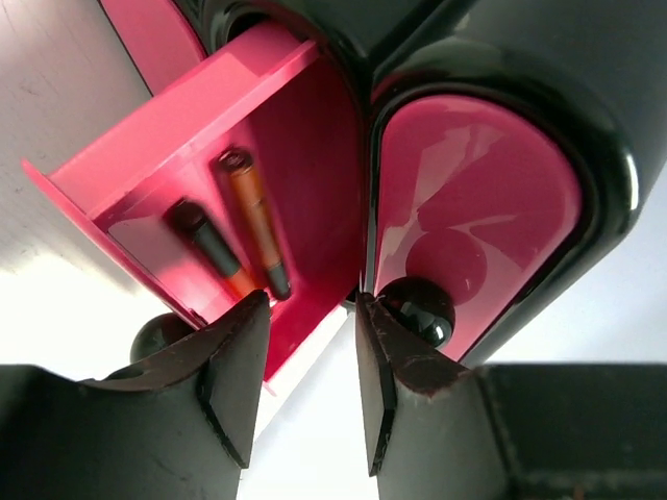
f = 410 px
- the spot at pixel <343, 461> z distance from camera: 0.701 m.
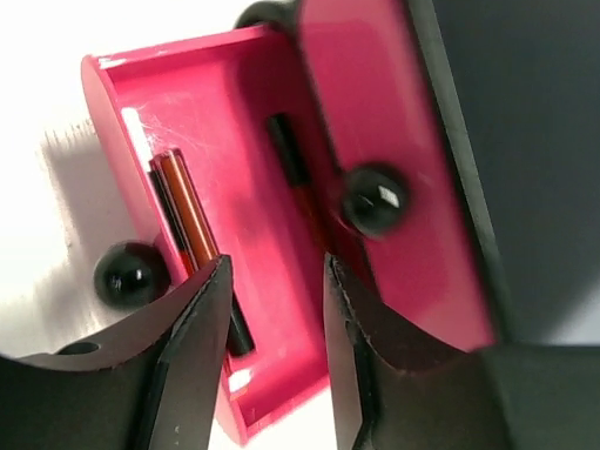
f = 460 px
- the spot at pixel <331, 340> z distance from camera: 0.119 m.
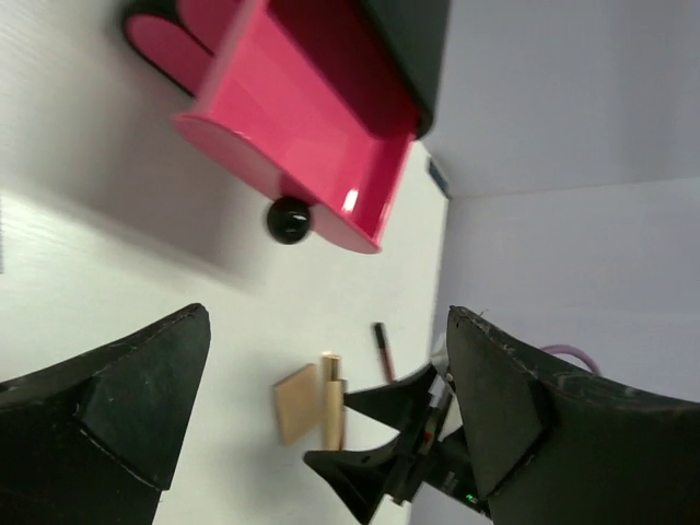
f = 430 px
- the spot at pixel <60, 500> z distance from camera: 0.074 m.
